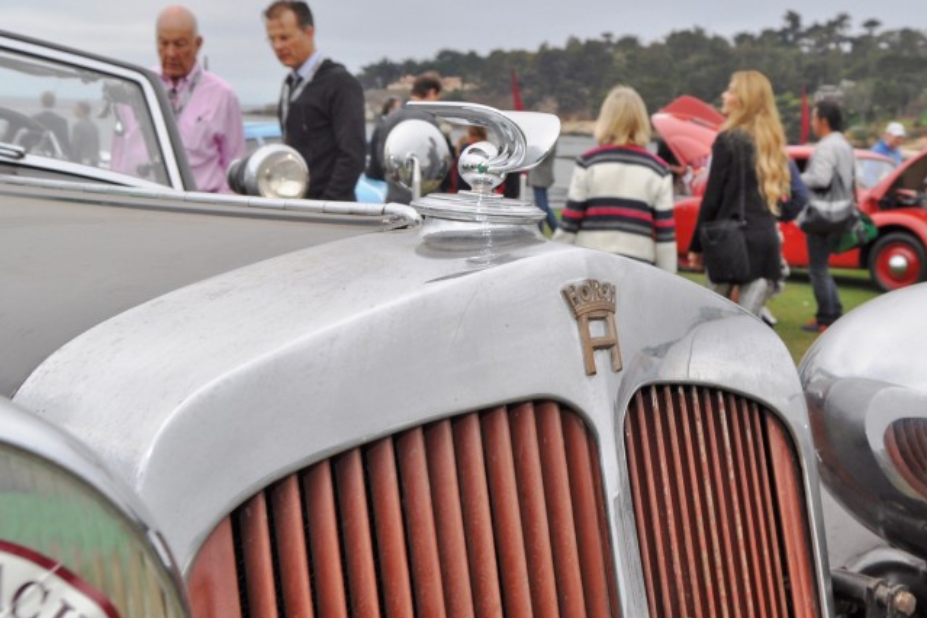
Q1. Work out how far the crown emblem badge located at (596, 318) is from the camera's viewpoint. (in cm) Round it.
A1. 148 centimeters

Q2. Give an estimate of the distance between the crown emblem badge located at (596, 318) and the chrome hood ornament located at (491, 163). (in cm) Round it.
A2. 19 centimeters

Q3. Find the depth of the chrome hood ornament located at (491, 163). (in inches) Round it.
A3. 61 inches

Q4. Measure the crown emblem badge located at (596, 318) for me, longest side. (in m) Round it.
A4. 0.08 meters

